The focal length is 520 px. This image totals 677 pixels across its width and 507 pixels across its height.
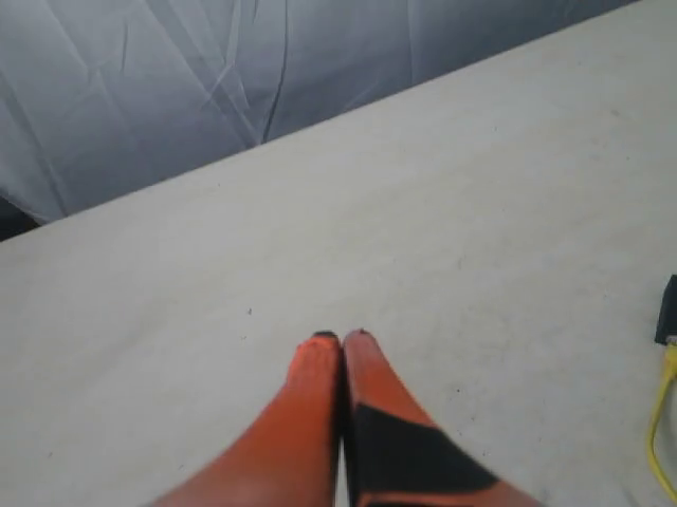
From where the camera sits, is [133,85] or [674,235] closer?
[674,235]

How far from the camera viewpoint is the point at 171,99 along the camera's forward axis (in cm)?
64.8

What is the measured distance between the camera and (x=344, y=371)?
9.9 centimetres

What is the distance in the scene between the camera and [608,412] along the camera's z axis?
37.3 cm

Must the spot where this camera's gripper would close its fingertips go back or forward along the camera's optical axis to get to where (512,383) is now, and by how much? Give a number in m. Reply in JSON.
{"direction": "forward", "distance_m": 0.277}

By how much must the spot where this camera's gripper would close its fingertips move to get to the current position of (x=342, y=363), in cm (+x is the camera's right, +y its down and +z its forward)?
(-0.1, -0.6, -2.0)

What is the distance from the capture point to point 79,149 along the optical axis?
2.083 ft

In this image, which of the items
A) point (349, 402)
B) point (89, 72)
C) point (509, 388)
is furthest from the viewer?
point (89, 72)

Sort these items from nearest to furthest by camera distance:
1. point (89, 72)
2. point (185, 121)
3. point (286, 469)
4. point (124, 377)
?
point (286, 469) → point (124, 377) → point (89, 72) → point (185, 121)

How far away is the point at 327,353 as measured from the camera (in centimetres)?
10.3

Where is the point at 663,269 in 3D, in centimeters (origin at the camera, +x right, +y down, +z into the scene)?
(27.6, 3.4, 44.4)

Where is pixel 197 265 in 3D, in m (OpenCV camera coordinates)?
(-0.140, 0.036, 0.522)

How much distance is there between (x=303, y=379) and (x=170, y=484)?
350mm

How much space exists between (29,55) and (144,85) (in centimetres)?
11.8

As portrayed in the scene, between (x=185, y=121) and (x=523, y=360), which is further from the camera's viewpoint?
(x=185, y=121)

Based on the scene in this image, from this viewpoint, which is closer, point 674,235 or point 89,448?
point 89,448

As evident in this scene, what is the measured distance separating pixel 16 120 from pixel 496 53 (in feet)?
2.096

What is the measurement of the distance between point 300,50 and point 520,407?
0.489 meters

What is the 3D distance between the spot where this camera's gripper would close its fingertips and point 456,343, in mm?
325

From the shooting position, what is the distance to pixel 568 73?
0.643 m

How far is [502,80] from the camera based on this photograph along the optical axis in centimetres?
65.2

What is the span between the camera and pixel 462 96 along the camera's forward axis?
0.642 meters

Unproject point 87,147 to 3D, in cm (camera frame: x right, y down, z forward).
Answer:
(-30.3, -10.1, 63.8)

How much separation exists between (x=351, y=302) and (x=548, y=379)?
16.9 cm

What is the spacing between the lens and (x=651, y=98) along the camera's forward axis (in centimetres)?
59.1

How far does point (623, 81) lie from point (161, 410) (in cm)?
60.6

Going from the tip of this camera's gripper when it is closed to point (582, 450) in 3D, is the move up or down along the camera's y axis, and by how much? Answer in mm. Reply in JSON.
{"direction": "down", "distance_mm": 119}
